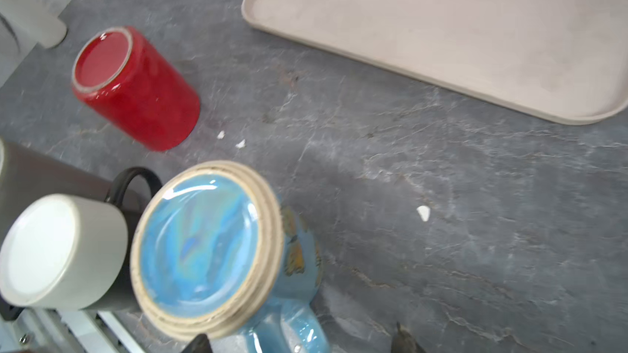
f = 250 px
### To move the red mug off the picture by the shortest route, should it be slid right or left?
left

### Suppose the planner mirrors the frame horizontally. Which side, left or right, holds the red mug?
right

